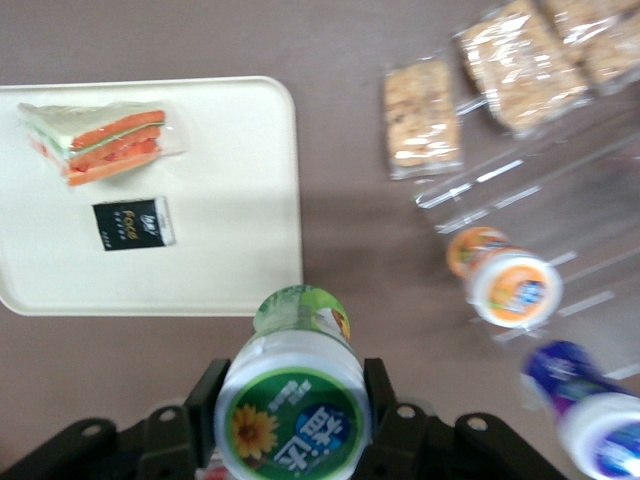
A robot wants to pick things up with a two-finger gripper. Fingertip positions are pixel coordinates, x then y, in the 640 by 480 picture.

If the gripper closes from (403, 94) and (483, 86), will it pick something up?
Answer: No

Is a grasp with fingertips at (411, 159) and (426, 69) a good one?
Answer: No

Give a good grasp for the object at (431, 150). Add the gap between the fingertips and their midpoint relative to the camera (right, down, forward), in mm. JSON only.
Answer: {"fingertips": [[375, 119], [462, 112]], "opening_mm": 84, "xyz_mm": [91, -120, 372]}

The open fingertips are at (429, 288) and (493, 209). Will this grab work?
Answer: No

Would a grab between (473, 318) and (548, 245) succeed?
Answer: Yes

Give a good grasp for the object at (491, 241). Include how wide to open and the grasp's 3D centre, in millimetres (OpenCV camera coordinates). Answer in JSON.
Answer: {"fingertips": [[461, 308], [540, 241]], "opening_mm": 77, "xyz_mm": [135, 27, 294]}

